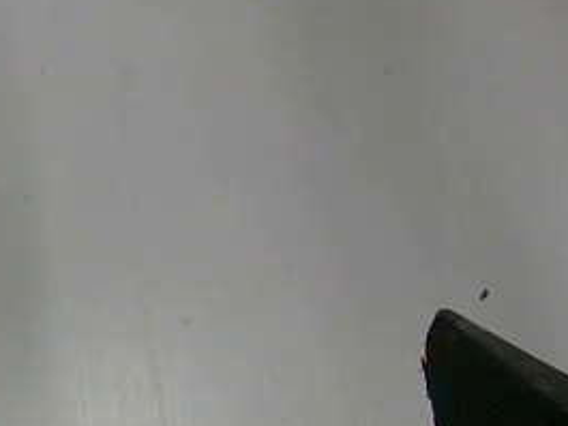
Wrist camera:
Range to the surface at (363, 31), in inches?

17.9 inches

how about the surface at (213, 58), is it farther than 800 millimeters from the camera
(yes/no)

no

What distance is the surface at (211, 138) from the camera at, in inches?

15.6 inches

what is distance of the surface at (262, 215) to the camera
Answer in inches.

16.0 inches

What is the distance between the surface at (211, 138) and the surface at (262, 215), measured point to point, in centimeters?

4.5 centimeters

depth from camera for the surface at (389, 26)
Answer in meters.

0.464 meters

